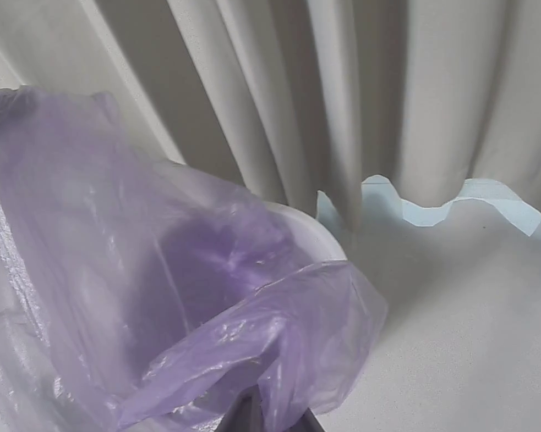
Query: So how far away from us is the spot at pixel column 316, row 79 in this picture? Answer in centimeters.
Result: 37.9 centimeters
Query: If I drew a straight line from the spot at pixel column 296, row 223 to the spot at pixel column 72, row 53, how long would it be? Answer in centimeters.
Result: 43.8 centimeters
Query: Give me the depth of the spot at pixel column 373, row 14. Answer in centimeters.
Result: 29.8 centimeters
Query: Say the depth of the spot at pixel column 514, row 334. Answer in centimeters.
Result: 34.6 centimeters
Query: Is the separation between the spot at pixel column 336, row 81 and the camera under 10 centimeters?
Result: no
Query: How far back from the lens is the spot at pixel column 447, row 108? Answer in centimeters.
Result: 35.4 centimeters
